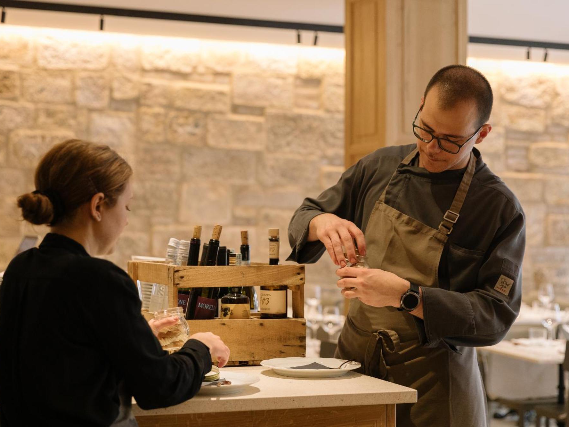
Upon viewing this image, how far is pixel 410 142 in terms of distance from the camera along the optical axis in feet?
14.3

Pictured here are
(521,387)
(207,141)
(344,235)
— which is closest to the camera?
(344,235)

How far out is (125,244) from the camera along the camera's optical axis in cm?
636

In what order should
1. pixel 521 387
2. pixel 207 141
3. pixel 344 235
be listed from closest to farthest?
1. pixel 344 235
2. pixel 521 387
3. pixel 207 141

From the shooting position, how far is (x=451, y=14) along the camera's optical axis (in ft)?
14.5

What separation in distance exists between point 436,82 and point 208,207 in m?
4.63

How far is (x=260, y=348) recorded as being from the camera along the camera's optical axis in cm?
216

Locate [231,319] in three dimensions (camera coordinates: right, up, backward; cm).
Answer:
(-16, -32, -217)

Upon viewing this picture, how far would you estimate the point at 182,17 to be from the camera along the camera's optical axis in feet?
20.0

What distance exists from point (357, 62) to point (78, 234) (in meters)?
3.47

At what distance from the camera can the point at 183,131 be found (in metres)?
6.49

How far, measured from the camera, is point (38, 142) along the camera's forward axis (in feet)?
20.3

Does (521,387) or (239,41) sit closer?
(521,387)

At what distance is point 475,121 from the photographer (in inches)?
81.5

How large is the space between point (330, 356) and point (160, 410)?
1914 millimetres

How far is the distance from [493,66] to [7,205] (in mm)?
4929

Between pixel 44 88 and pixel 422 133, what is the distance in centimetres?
488

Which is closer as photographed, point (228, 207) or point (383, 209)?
point (383, 209)

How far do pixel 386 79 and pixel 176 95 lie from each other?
2.66 meters

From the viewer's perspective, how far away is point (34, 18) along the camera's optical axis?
19.6 ft

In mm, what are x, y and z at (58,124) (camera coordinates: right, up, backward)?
(-1997, 788, -6243)

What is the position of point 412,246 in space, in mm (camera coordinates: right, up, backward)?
(382, -99, -2117)

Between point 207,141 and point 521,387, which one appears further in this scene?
point 207,141
